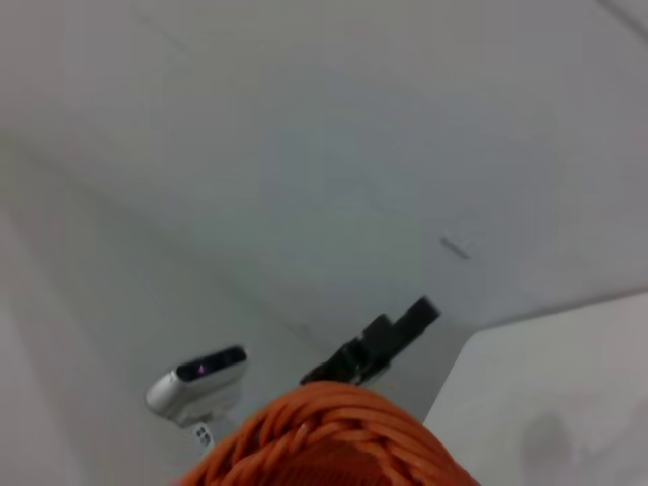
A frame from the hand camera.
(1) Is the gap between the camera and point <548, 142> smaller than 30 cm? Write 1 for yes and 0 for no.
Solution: 0
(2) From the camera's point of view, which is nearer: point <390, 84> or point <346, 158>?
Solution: point <390, 84>
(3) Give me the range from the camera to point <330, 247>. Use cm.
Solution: 92.7
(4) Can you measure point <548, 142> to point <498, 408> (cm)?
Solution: 31.5
